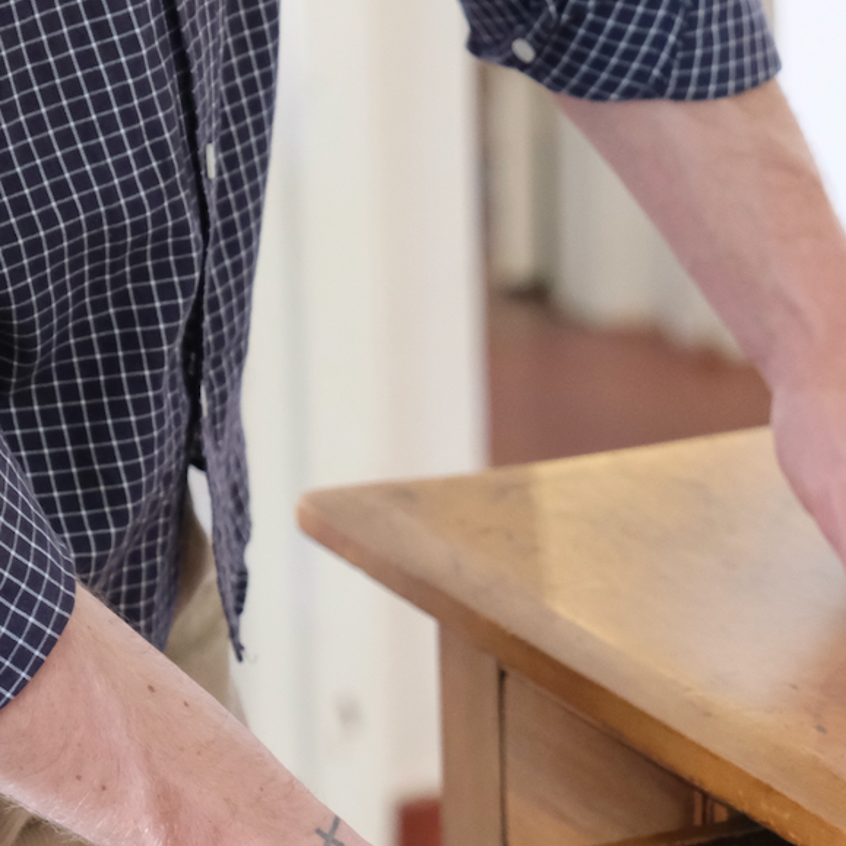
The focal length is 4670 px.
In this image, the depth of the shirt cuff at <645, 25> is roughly 2057 millimetres.
